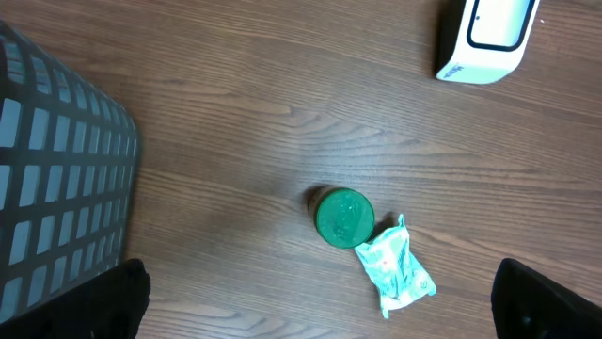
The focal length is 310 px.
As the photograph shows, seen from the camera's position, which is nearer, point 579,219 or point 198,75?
point 198,75

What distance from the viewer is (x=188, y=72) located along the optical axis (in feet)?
1.332

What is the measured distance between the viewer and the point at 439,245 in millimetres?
431

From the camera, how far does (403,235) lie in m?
0.389

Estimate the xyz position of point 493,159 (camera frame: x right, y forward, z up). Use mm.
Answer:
(275, 437, 16)

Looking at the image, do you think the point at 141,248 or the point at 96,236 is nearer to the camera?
the point at 96,236

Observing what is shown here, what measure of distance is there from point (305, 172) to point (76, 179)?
0.835ft

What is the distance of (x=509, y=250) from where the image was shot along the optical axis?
439 mm

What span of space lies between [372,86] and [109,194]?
0.344 m

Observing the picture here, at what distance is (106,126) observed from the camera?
276 millimetres

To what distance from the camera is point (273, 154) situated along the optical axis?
0.414 metres

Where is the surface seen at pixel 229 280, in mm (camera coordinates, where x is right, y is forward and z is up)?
(-99, 409, -147)

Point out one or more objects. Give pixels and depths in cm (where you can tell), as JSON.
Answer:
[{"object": "jar", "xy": [343, 217], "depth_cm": 33.4}, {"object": "dark mesh basket", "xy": [56, 169]}]

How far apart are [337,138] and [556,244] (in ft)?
1.180

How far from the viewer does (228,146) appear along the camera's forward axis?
0.409m

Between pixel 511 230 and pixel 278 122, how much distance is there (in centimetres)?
36.8

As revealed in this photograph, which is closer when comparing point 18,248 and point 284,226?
point 18,248

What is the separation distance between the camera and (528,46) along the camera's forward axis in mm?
443
